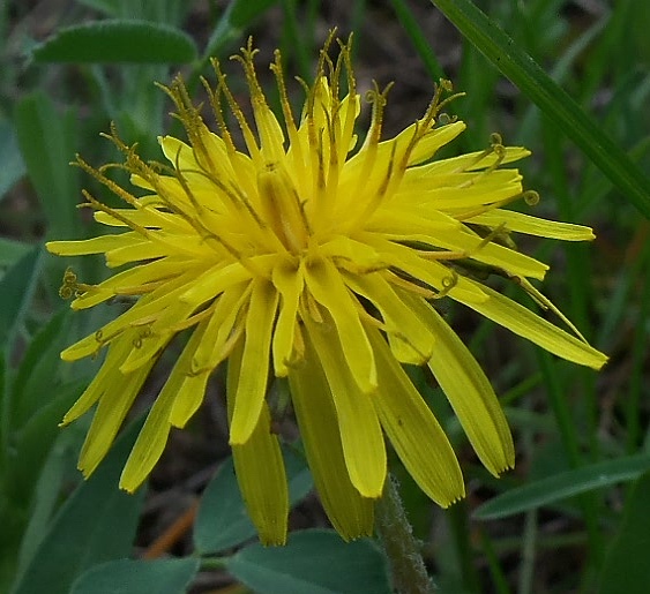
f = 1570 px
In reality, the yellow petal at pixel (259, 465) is 3 mm wide.
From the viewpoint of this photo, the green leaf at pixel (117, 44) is 131 mm away.
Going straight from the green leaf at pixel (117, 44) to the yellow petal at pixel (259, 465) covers 48 mm.
